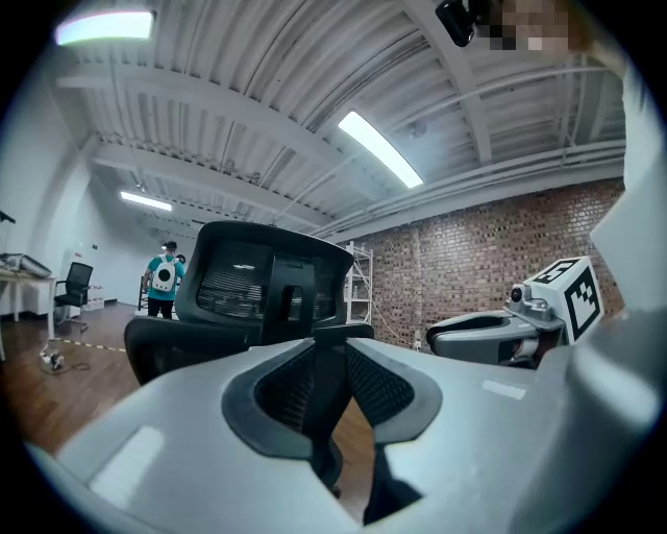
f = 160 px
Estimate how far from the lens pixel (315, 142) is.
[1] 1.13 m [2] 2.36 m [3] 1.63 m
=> [3]
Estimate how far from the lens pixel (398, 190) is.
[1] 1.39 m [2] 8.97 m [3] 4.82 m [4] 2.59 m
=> [4]
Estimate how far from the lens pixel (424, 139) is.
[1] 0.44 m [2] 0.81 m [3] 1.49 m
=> [3]
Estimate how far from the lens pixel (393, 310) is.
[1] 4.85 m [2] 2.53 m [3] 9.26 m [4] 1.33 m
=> [2]
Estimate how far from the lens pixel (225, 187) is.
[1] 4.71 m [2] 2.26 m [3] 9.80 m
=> [2]
